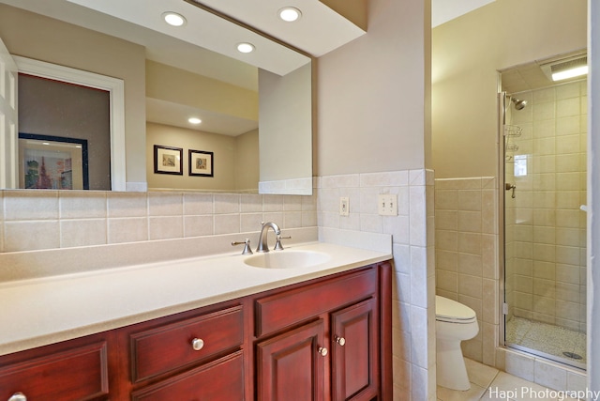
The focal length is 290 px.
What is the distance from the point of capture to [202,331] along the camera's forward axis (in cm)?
85

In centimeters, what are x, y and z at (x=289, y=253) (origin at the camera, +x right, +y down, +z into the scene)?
(-6, 29, 159)

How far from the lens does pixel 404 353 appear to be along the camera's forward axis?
1440 millimetres

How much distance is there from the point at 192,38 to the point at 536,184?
2597 mm

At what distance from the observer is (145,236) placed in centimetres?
125

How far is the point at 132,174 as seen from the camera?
126 centimetres

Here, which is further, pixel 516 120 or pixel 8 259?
pixel 516 120

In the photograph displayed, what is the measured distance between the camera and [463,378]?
5.60 feet

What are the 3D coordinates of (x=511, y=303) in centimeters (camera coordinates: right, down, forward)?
(151, 74, 205)

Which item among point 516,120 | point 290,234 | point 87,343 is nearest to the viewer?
point 87,343

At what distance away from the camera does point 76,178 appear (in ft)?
3.70

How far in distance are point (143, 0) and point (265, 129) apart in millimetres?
805

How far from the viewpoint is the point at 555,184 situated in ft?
7.22

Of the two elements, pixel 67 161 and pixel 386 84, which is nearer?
pixel 67 161

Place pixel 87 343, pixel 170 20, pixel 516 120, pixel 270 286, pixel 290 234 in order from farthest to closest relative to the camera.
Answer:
pixel 516 120 > pixel 290 234 > pixel 170 20 > pixel 270 286 > pixel 87 343

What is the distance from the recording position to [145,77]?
51.7 inches

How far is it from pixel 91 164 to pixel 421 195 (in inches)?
56.5

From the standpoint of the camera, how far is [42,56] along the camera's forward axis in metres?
1.09

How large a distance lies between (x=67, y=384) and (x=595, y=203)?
1.00 m

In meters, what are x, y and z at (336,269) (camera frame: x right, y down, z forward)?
(0.15, 0.28, 1.19)

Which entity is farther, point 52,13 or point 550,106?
point 550,106

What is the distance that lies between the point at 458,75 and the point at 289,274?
6.42 ft

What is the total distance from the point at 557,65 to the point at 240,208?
2191 mm
